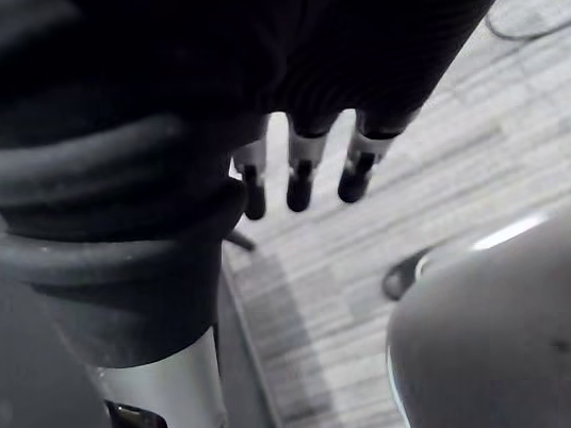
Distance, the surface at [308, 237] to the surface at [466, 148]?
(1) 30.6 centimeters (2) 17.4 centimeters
(1) 30.6 centimeters
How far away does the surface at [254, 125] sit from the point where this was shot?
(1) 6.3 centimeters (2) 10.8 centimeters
(1) 6.3 centimeters
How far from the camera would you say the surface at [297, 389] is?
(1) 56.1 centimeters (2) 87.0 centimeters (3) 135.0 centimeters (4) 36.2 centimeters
(1) 56.1 centimeters
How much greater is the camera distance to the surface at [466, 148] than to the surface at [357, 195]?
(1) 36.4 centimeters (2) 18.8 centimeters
(1) 36.4 centimeters
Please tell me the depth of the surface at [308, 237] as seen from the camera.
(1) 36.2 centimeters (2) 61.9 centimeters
(2) 61.9 centimeters
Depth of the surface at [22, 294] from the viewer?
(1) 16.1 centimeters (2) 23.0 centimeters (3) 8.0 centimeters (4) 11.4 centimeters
(2) 23.0 centimeters
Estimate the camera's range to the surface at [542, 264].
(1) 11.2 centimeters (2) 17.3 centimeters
(1) 11.2 centimeters
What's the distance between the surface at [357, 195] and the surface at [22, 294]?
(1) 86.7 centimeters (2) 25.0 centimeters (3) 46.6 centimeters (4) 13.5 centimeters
(2) 25.0 centimeters
